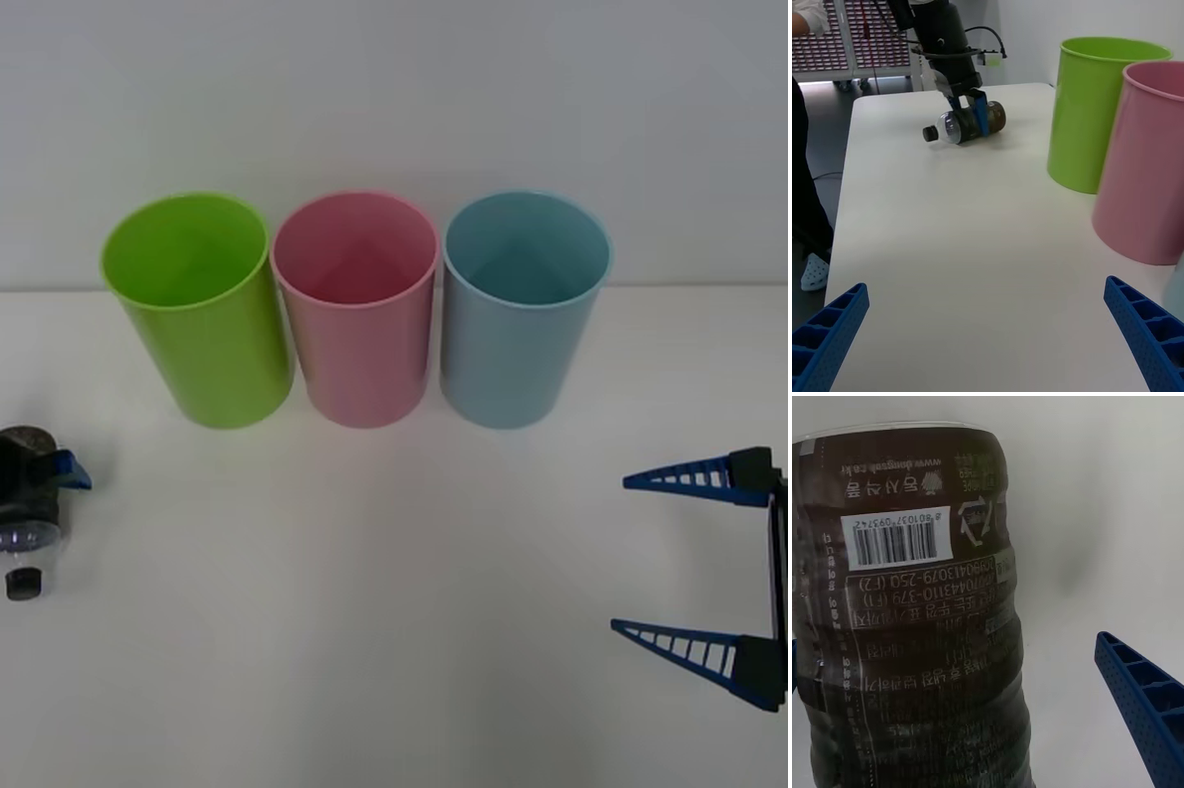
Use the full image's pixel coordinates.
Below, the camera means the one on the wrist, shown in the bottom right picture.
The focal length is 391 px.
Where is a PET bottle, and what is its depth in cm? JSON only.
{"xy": [907, 644], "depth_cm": 8.9}
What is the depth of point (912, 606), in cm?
8.8
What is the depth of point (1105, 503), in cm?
16.9
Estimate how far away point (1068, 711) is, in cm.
17.3
